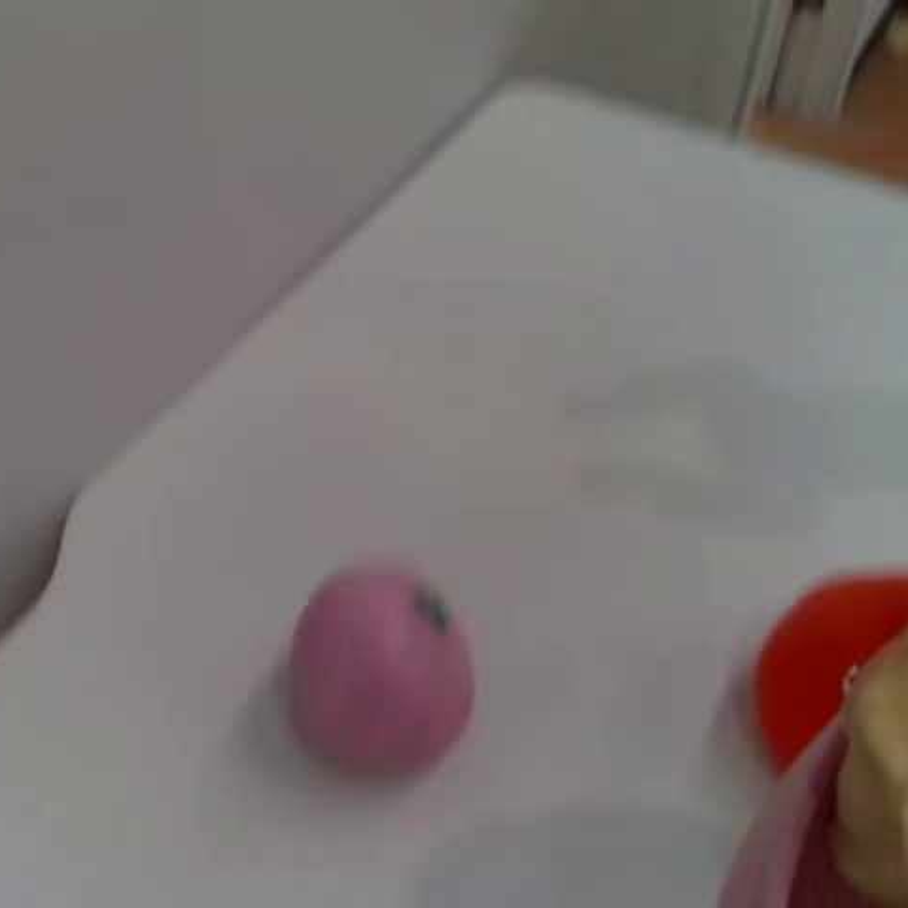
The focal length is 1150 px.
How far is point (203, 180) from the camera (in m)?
0.464
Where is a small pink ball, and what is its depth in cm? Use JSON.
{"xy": [383, 668], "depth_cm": 35.4}
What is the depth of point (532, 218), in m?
0.614
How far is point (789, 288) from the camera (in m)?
0.573
